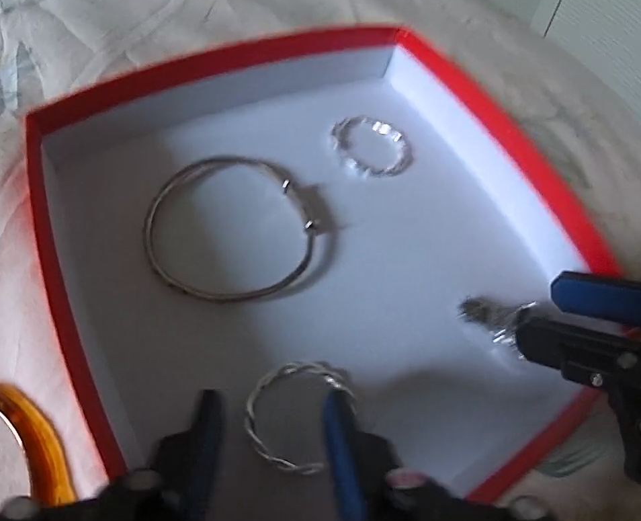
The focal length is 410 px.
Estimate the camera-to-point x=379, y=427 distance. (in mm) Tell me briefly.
The depth of point x=379, y=427 is 137 millimetres.
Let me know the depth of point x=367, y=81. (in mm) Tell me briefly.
In camera coordinates, point x=367, y=81 has a depth of 231 millimetres.
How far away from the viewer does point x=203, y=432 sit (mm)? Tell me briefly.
Point x=203, y=432 has a depth from the camera of 93 millimetres.
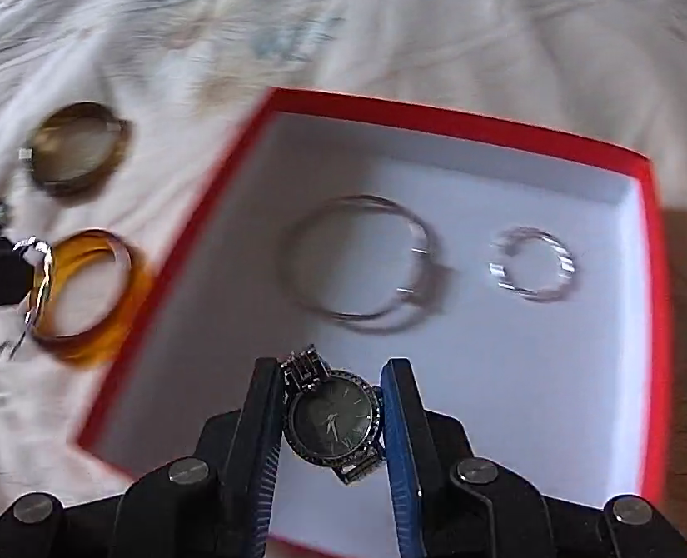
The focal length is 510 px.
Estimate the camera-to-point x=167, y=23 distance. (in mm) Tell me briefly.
The depth of point x=167, y=23 is 398 millimetres.
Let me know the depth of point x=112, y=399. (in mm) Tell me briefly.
In camera coordinates, point x=112, y=399 has a depth of 180 millimetres.
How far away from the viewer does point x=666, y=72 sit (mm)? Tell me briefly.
Point x=666, y=72 has a depth from the camera of 295 millimetres.
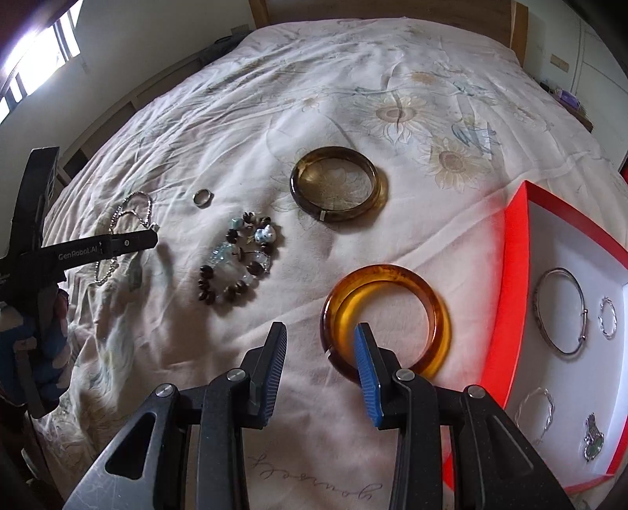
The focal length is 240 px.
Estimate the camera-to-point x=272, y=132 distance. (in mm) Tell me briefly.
The depth of point x=272, y=132 is 248 millimetres.
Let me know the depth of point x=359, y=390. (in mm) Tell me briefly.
In camera coordinates, point x=359, y=390 has a depth of 125 millimetres.
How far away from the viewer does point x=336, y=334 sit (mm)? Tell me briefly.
Point x=336, y=334 has a depth from the camera of 143 millimetres.
